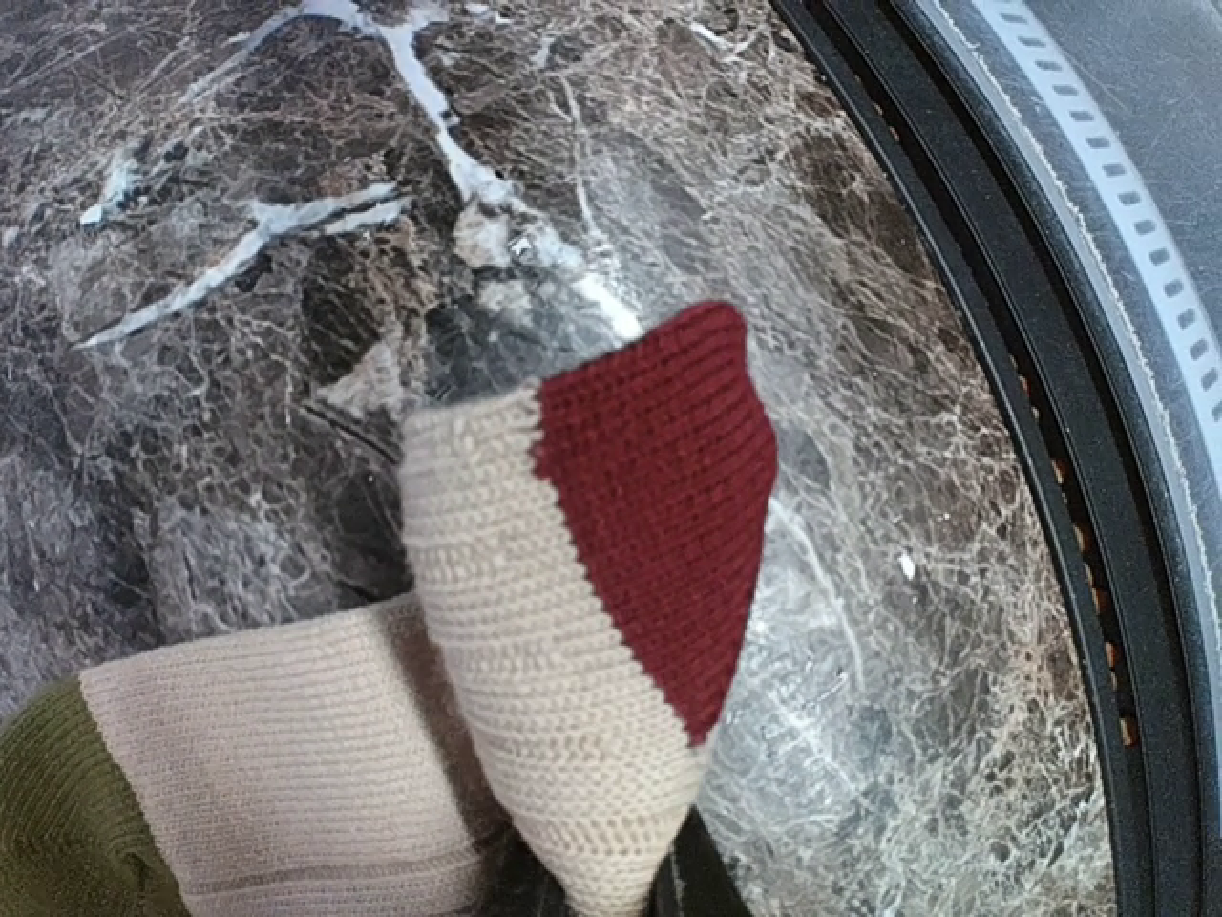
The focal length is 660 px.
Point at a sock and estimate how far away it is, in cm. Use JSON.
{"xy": [583, 507], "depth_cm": 6.1}
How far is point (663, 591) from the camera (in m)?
0.07
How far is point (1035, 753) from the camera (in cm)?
11.7
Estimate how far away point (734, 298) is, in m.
0.12
